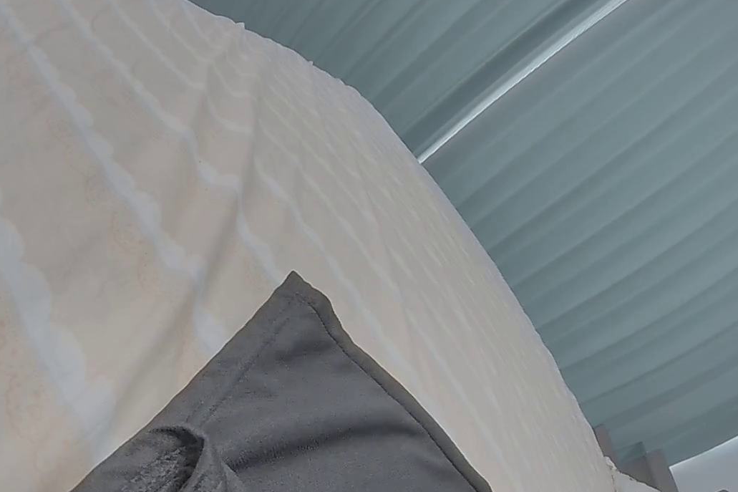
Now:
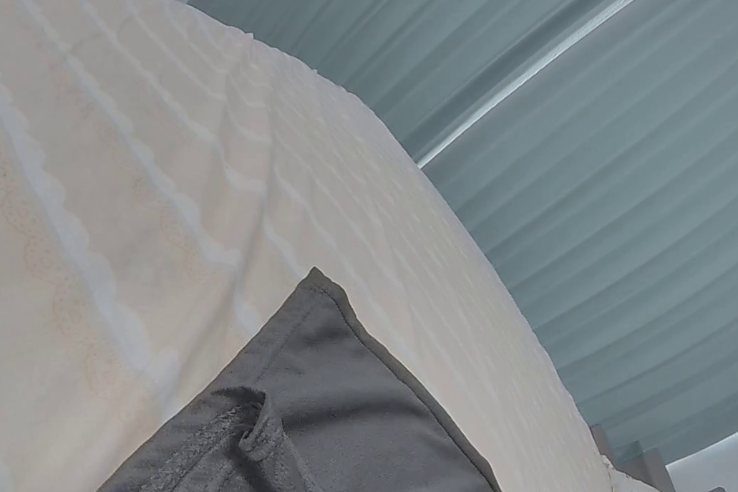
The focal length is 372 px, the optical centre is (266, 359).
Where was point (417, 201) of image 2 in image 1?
[417, 197]
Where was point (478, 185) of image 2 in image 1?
[480, 180]
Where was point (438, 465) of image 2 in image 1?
[431, 489]
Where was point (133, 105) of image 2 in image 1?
[96, 96]
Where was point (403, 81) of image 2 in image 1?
[403, 74]
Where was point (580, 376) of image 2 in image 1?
[583, 376]
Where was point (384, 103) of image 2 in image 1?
[384, 96]
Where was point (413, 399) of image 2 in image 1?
[404, 416]
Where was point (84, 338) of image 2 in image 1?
[6, 367]
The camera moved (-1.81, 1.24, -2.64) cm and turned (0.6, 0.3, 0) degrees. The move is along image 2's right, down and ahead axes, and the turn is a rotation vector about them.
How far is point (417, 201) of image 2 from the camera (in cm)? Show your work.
Match in image 1: (417, 197)
Lens distortion: too large to triangulate
Estimated depth: about 71.9 cm
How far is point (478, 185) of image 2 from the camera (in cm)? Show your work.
Match in image 1: (480, 180)
Lens distortion: too large to triangulate
Estimated depth: about 127.5 cm
